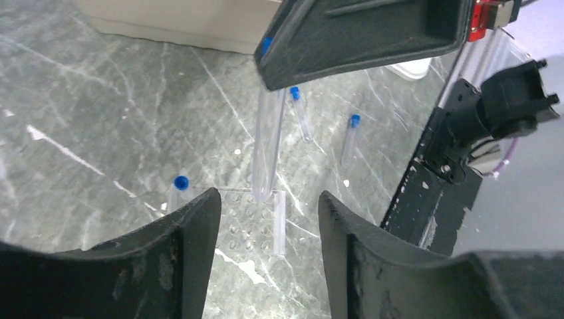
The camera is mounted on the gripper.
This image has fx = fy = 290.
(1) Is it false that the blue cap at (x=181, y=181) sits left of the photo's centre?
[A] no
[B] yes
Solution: A
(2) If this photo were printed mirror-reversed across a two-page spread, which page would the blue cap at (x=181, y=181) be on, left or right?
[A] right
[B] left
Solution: A
